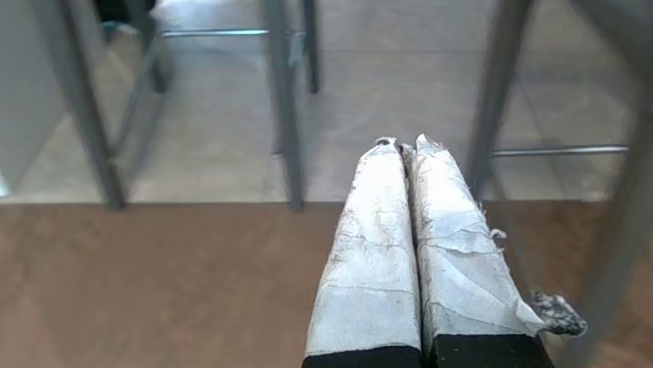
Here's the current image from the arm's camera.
### Depth estimate for the point at (394, 98), please. No need to be exact.
133 cm

### Depth estimate for the point at (399, 4), please. No need to be exact.
172 cm

### Depth estimate for the point at (236, 64), please. No need to be exact.
146 cm

### Depth estimate for the point at (164, 222), please. No need to be exact.
104 cm

### Depth estimate for the point at (187, 347), please. No need to be exact.
84 cm

### Depth estimate for the point at (186, 362), please. No need to be exact.
83 cm

### From the point at (164, 222), how far is the point at (92, 332)? No need to be exact.
24 cm

### Distance of the point at (92, 332) from the lens? No need to be exact.
87 cm

